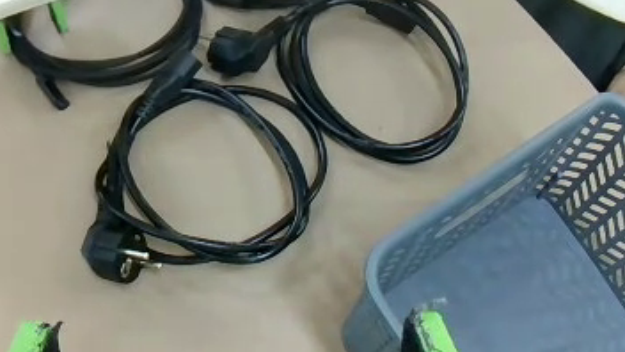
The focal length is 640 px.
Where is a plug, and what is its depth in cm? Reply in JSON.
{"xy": [114, 251], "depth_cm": 40.1}
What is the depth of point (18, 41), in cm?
49.3
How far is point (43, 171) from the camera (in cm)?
46.2
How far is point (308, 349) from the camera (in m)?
0.406
